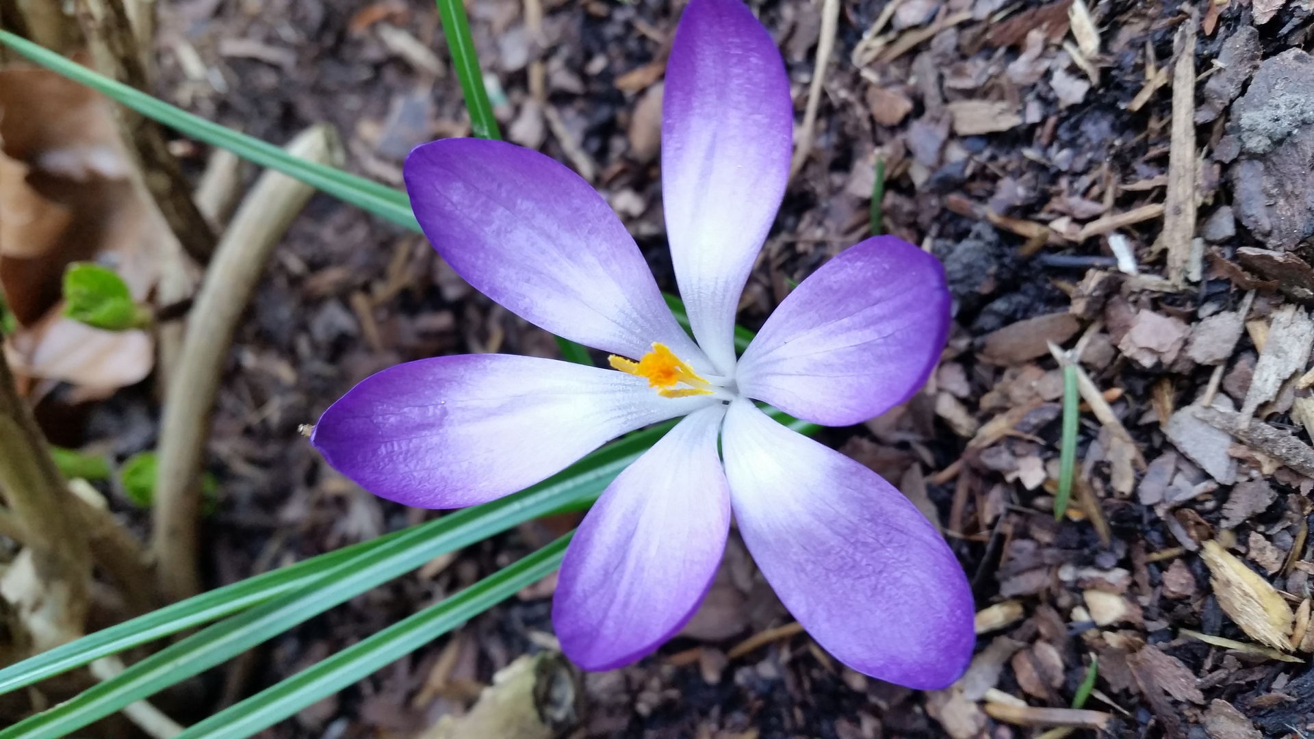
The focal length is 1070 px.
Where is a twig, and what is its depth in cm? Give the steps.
Pixel: (211, 355)
Edge pixels: (167, 596), (301, 134)
Apparent span = sqrt((301 - 167)^2 + (596 - 134)^2) = 481 px
True span: about 6.2 cm
Distance = focal length * true span / apparent span = 1070 * 6.2 / 481 = 13.8 cm
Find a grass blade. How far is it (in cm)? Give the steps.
Pixel: (1067, 441)
Edge pixels: (1062, 517), (1071, 365)
Apparent span = sqrt((1071 - 1062)^2 + (517 - 365)^2) = 152 px
True span: about 1.4 cm
Distance = focal length * true span / apparent span = 1070 * 1.4 / 152 = 9.9 cm
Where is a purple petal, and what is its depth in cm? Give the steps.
Pixel: (480, 425)
Edge pixels: (314, 445), (712, 402)
Apparent span = sqrt((712 - 314)^2 + (445 - 402)^2) = 400 px
True span: about 3.7 cm
Distance = focal length * true span / apparent span = 1070 * 3.7 / 400 = 9.9 cm
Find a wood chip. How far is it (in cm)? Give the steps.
Pixel: (1182, 161)
Edge pixels: (1178, 284), (1193, 8)
Apparent span = sqrt((1193 - 1178)^2 + (284 - 8)^2) = 276 px
True span: about 2.6 cm
Distance = focal length * true span / apparent span = 1070 * 2.6 / 276 = 10.1 cm
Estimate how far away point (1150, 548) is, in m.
0.10
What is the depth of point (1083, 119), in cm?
10.7
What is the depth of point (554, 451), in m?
0.10
